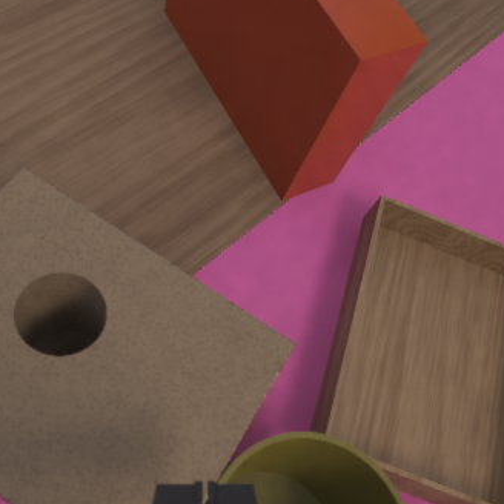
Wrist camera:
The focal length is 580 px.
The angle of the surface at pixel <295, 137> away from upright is 0°.
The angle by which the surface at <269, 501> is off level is 0°.
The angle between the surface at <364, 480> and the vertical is 2°.
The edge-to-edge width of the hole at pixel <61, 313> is 2 cm.
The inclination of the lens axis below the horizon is 58°.
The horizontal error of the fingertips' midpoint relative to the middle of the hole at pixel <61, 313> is 6 cm.
